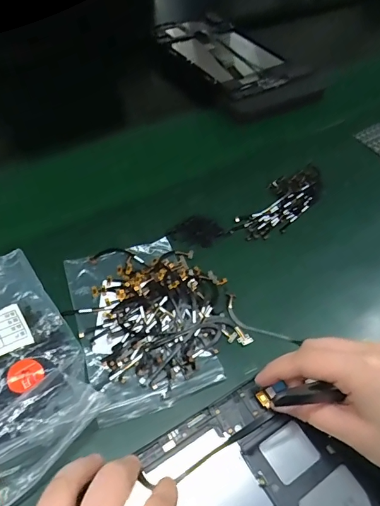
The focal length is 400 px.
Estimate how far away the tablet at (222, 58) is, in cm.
61.2
